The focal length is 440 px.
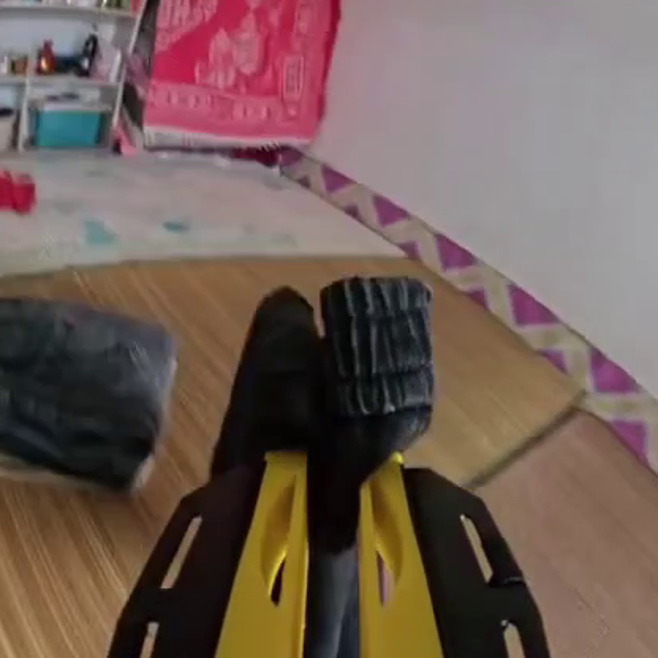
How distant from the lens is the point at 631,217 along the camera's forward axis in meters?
2.353

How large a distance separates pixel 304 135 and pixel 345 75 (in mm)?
650

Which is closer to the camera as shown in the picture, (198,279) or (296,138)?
(198,279)

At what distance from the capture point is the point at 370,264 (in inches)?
112.82

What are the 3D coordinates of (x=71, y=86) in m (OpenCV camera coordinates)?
(-2.101, -2.170, 3.260)

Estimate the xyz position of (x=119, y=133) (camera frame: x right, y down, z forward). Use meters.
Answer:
(-1.721, -1.724, 3.490)

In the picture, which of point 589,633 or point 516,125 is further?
point 516,125

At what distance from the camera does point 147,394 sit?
1037 millimetres

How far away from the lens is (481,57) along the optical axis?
9.498ft

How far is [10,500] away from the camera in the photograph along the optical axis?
0.802 metres

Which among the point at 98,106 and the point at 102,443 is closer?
the point at 102,443

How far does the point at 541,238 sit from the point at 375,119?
169.5 cm

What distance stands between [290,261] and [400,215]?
1.405 metres

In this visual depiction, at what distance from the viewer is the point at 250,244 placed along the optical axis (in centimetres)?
250.4

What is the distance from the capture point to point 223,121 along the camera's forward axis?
358.1 centimetres

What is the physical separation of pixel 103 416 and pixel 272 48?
3.641 meters

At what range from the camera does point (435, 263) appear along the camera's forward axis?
332.2 centimetres

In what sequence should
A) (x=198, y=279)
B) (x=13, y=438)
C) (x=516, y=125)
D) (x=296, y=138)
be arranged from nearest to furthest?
(x=13, y=438)
(x=198, y=279)
(x=516, y=125)
(x=296, y=138)

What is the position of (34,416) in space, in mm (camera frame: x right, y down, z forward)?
(-663, 160, 874)

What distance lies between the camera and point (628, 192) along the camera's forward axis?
7.708 ft

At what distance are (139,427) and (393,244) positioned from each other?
2829mm

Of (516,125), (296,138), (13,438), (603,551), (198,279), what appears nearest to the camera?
(13,438)

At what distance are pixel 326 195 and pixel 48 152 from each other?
7.817 ft
